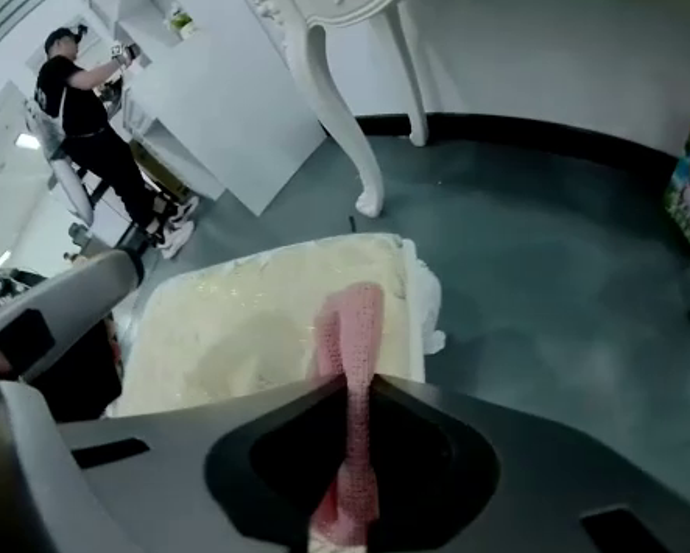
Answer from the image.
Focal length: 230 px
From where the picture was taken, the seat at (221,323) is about 173 mm away.
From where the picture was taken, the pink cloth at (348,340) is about 106 mm away.
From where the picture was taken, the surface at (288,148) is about 1019 mm away.
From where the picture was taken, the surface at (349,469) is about 97 mm away.
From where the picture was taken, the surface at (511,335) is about 425 mm away.
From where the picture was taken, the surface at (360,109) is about 875 mm away.
